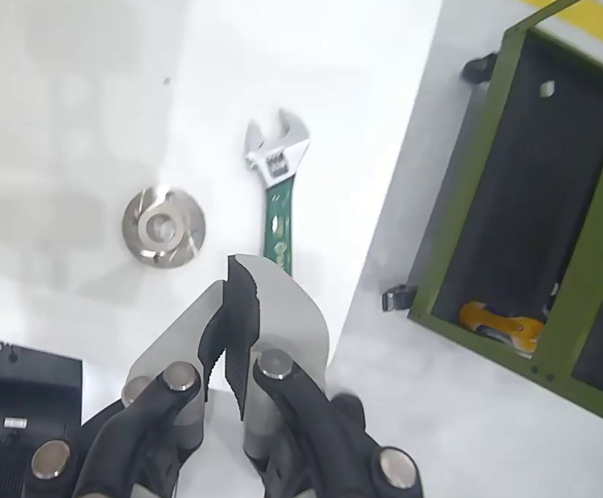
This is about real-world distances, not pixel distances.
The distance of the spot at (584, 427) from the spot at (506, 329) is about 0.75 m.
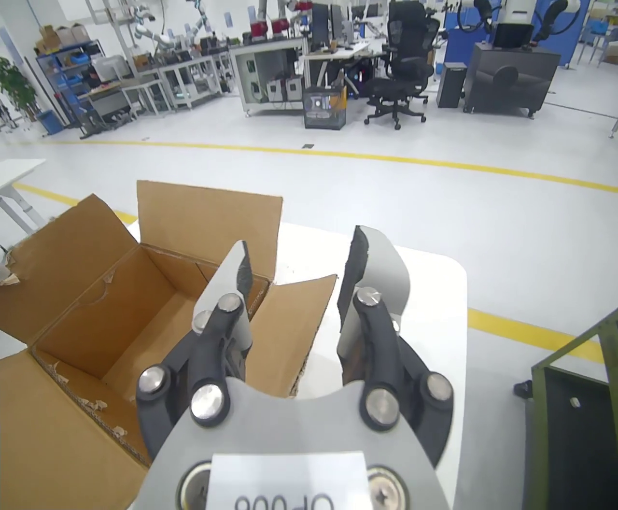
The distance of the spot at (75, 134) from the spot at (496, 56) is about 6.93 m.
